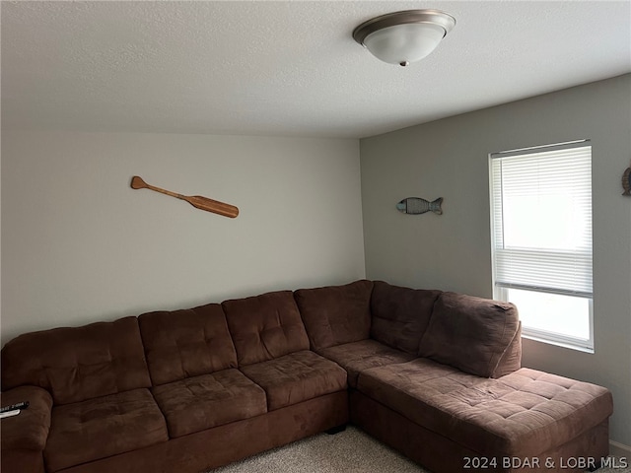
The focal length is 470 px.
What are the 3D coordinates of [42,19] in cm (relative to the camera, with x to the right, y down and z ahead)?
(-93, -74, 161)

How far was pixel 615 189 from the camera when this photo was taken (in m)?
2.81

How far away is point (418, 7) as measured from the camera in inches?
66.1

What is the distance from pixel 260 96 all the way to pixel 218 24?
3.51 ft

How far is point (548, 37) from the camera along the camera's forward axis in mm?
2012

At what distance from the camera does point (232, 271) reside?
4.23m

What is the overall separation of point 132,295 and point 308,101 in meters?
2.10

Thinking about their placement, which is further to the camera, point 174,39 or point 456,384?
point 456,384

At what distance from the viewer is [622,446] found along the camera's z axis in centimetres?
284

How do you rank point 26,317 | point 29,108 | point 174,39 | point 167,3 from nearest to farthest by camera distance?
point 167,3, point 174,39, point 29,108, point 26,317

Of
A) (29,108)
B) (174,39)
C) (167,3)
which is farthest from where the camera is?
(29,108)

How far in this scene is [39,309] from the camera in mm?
3457

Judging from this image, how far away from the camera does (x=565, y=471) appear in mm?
2564

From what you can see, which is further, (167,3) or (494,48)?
(494,48)

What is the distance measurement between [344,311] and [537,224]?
1.75 m

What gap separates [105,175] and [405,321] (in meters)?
2.66

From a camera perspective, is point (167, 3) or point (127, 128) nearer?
point (167, 3)

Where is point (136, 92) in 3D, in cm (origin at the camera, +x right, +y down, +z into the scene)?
(-99, -80, 260)

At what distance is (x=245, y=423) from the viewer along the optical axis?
3057mm

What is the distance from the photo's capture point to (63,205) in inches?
139

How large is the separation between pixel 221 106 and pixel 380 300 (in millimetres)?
2174

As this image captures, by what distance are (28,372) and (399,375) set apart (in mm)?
2445

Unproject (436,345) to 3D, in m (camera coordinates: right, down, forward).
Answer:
(0.90, 0.81, 3.49)
